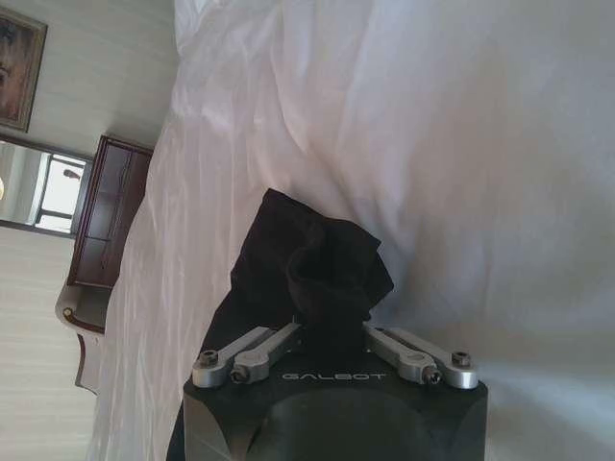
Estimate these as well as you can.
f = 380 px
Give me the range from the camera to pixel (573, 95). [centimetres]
12.5 centimetres

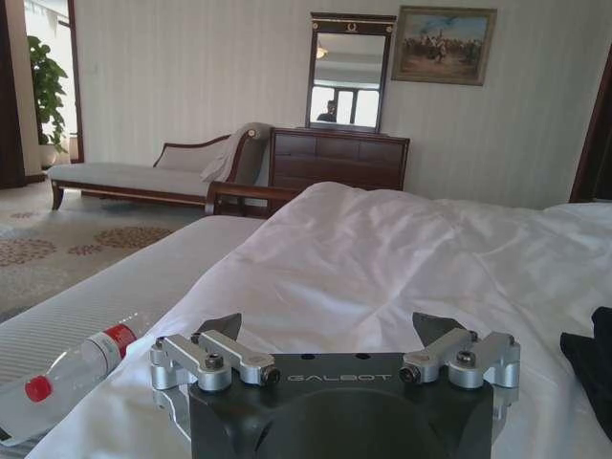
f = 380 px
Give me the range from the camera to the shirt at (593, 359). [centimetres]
43.6 centimetres

